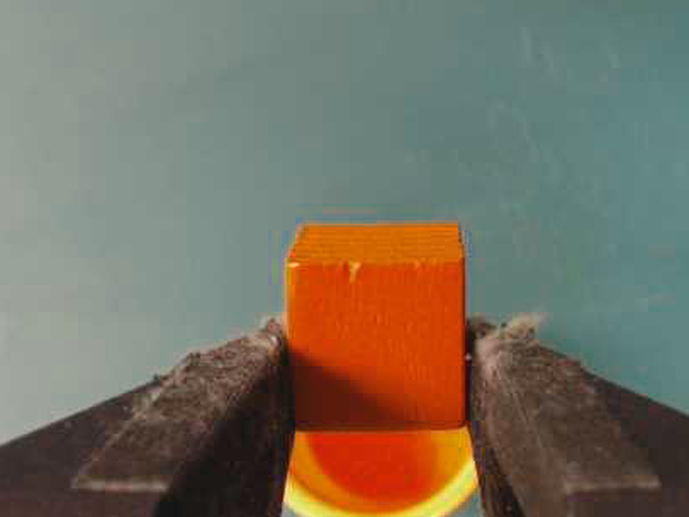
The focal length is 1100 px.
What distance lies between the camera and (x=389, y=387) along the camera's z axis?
0.150m

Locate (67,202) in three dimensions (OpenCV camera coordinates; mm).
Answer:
(-86, -17, 348)

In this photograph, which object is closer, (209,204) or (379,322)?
(379,322)

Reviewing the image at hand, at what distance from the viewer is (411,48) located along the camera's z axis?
1.147 feet

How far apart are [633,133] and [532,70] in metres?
0.037

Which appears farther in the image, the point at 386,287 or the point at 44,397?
the point at 44,397

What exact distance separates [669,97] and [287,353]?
0.227 m

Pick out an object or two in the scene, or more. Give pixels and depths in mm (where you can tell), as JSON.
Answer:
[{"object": "block", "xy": [374, 322], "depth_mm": 148}, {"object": "cup", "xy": [379, 482]}]

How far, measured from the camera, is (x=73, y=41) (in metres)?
0.360

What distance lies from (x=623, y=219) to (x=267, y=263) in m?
0.109

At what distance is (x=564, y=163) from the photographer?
1.105ft

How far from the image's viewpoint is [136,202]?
34.6 cm

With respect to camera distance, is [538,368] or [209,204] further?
[209,204]

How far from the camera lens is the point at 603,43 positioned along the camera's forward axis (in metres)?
0.345

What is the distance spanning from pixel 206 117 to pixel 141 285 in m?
0.057

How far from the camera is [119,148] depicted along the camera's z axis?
35.1 cm

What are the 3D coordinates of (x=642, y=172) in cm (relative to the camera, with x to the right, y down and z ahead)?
(9.1, -2.6, 33.4)

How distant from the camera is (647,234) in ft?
1.082
